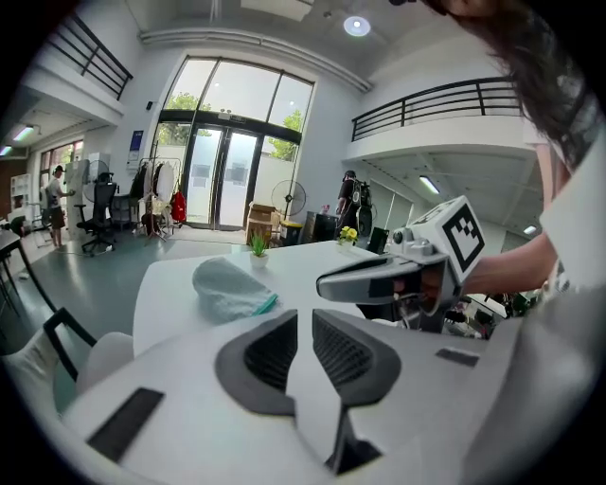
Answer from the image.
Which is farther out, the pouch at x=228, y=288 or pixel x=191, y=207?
My answer is pixel x=191, y=207.
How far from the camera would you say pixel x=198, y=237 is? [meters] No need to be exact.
2.5m.
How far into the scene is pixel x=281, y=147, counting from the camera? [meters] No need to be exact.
Close to 3.0m.
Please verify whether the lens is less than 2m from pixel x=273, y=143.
no
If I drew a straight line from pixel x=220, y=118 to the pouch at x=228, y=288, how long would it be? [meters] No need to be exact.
Around 3.8m.
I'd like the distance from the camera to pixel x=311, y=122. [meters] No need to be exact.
The depth is 2.8m.
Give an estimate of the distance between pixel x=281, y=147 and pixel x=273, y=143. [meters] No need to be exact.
About 0.2m.
